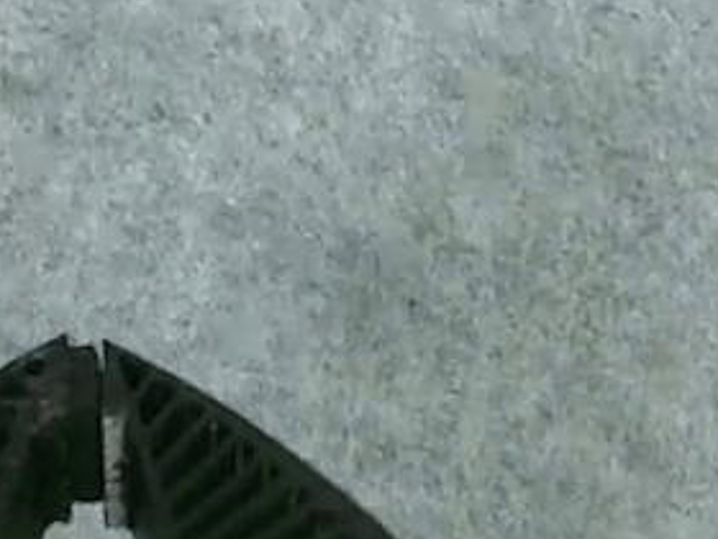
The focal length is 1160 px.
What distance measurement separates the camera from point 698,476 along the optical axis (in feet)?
0.959

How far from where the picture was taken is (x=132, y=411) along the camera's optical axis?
12.4cm

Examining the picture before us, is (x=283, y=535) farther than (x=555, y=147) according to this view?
No

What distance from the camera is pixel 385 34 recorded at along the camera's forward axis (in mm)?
273

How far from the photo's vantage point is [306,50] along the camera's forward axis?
26.4cm

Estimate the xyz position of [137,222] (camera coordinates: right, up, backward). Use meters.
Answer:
(-0.047, 0.010, -0.244)

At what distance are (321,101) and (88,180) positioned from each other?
0.188 feet

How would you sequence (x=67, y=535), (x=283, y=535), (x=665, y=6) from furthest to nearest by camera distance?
(x=665, y=6) → (x=67, y=535) → (x=283, y=535)

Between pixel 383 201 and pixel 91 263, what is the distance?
0.226 ft

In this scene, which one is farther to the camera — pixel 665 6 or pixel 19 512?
pixel 665 6

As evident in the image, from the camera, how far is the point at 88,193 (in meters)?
0.241

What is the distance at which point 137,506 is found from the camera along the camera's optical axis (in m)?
0.119

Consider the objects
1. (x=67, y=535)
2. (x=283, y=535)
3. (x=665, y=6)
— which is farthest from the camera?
(x=665, y=6)

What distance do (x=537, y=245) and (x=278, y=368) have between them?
0.070 meters

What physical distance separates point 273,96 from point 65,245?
5.8 centimetres

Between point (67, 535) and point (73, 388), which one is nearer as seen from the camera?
point (73, 388)

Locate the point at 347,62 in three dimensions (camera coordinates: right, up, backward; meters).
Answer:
(-0.002, 0.047, -0.268)

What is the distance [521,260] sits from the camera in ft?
0.919

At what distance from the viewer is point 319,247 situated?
0.854ft

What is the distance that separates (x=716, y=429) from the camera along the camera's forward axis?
0.970ft

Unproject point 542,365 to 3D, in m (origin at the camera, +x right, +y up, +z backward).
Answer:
(0.041, -0.022, -0.279)

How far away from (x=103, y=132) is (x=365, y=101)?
0.202ft

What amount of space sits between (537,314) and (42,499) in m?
0.178
